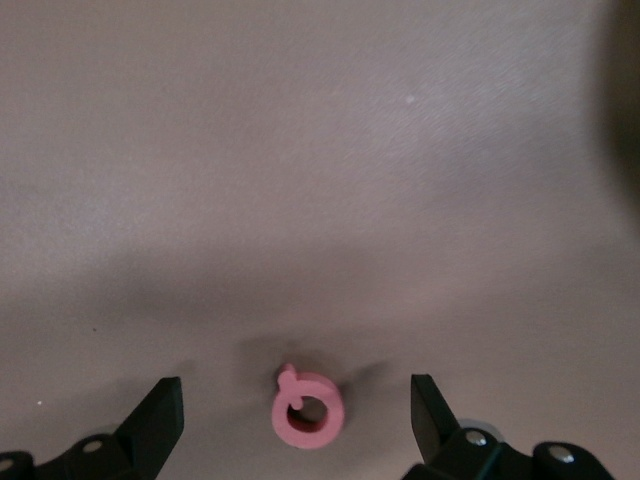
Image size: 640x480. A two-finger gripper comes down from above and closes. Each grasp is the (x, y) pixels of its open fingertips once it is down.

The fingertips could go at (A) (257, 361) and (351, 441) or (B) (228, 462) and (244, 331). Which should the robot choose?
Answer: A

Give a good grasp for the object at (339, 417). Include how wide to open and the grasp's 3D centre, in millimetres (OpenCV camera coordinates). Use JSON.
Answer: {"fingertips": [[249, 397], [365, 410]], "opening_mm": 53, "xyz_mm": [-7, 74, 175]}

